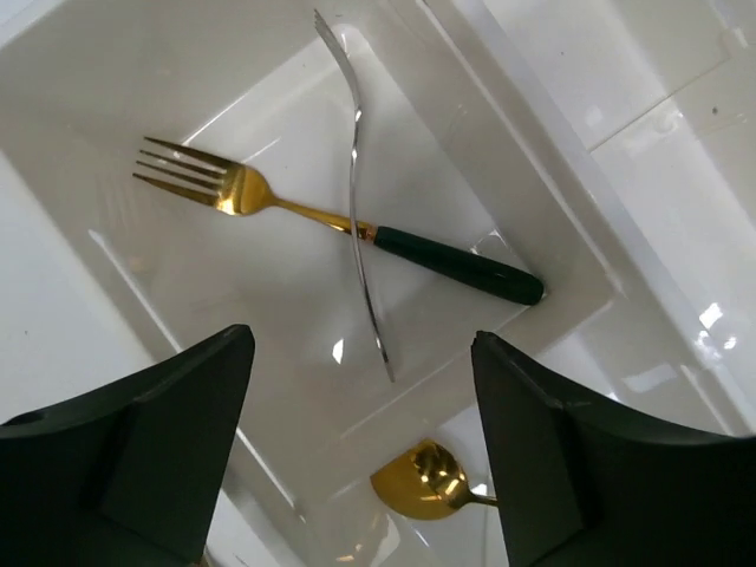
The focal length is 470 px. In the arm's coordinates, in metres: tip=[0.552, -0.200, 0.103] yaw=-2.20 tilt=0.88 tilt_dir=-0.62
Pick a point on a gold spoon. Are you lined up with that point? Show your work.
Gold spoon: pixel (423, 484)
Spot straight below the gripper: (367, 321)
Offset right in the picture ≈ 0.026 m
Offset up in the picture ≈ -0.077 m
Picture right, in the arm's axes = (cos(yaw), sin(yaw)) = (cos(-2.20), sin(-2.20)) = (-0.589, -0.808)
Picture up, in the arm's axes = (-sin(yaw), cos(yaw)) = (0.808, -0.589)
Move = offset right × picture right + offset up × picture up = 0.026 × (-0.589, -0.808) + (-0.077) × (0.808, -0.589) = (-0.078, 0.024) m
New position = tip + move = (0.552, -0.200) + (-0.078, 0.024) = (0.474, -0.176) m
Length of the move = √((-0.078)² + 0.024²) = 0.082 m
Lined up (within 0.02 m)? 0.082 ≥ 0.02, so no
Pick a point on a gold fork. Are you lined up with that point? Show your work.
Gold fork: pixel (234, 188)
Spot straight below the gripper: (367, 321)
Offset right in the picture ≈ -0.062 m
Offset up in the picture ≈ 0.061 m
Picture right, in the arm's axes = (cos(yaw), sin(yaw)) = (cos(-2.20), sin(-2.20)) = (-0.589, -0.808)
Picture up, in the arm's axes = (-sin(yaw), cos(yaw)) = (0.808, -0.589)
Move = offset right × picture right + offset up × picture up = -0.062 × (-0.589, -0.808) + 0.061 × (0.808, -0.589) = (0.086, 0.014) m
New position = tip + move = (0.552, -0.200) + (0.086, 0.014) = (0.638, -0.186) m
Length of the move = √(0.086² + 0.014²) = 0.087 m
Lined up (within 0.02 m)? 0.087 ≥ 0.02, so no
